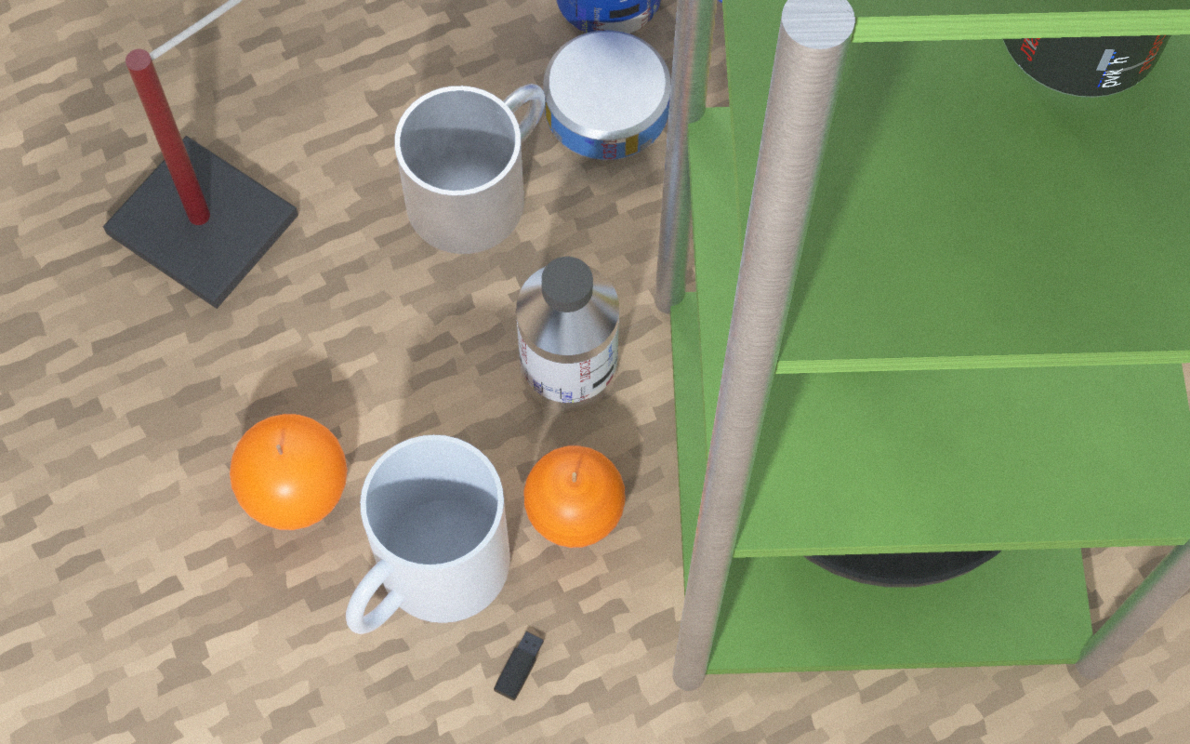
From where this photo was taken, how far away is the bottle at (568, 335) in cm? Answer in a sentence.

The estimated depth of the bottle at (568, 335) from the camera is 111.8 centimeters.

The mug at (431, 524) is how far from the camera in cm? Answer in a sentence.

The depth at the mug at (431, 524) is 117.0 centimeters.

how much behind the point at (1184, 570) is the USB stick at (519, 667)
I need it in cm. Answer in a sentence.

Along the depth axis, the USB stick at (519, 667) lies beyond the point at (1184, 570) by 18.4 centimeters.

How far does the point at (950, 477) lie from the point of view of this shot in cm? Answer in a sentence.

The depth at the point at (950, 477) is 93.5 centimeters.

